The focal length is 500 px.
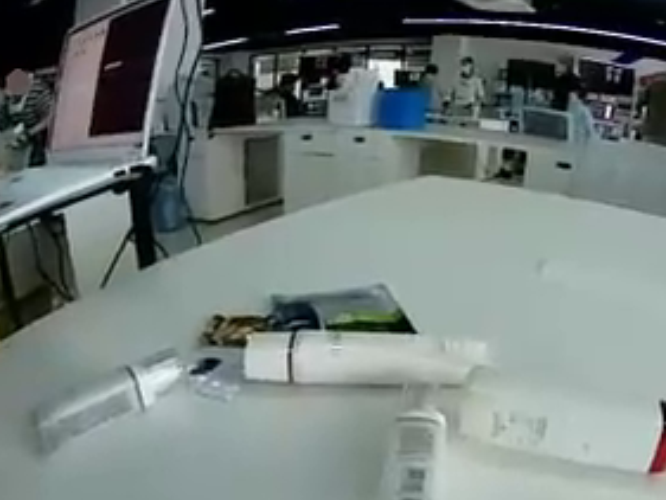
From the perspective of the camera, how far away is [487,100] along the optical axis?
5079 millimetres

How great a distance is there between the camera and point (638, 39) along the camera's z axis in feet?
13.18

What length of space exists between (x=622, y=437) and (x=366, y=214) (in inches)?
25.12

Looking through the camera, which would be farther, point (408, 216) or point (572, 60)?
point (572, 60)

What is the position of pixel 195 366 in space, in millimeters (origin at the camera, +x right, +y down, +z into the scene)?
(-111, 84, 378)

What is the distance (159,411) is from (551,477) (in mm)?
261

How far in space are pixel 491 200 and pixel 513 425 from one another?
0.77 metres

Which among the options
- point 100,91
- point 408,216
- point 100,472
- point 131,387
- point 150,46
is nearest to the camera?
point 100,472

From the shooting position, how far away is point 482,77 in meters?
5.09

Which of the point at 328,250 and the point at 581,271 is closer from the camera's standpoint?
the point at 581,271

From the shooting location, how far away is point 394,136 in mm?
2771

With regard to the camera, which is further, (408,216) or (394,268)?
(408,216)

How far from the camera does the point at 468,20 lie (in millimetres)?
4943

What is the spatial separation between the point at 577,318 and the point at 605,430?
22.1 centimetres

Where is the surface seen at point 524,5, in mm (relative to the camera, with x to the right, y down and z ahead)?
(1693, -2597, 4427)

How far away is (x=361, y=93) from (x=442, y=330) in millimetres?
2761

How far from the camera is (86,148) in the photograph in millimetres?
708

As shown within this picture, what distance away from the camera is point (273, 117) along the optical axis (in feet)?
13.63

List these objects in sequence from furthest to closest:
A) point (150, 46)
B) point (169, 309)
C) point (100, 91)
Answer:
point (100, 91) > point (150, 46) > point (169, 309)

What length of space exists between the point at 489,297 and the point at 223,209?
353.7cm

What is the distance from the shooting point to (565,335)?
39.9 cm

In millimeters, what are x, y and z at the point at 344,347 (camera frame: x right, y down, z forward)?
(8, 67, 342)

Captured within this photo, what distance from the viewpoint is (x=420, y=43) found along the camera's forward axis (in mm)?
5295
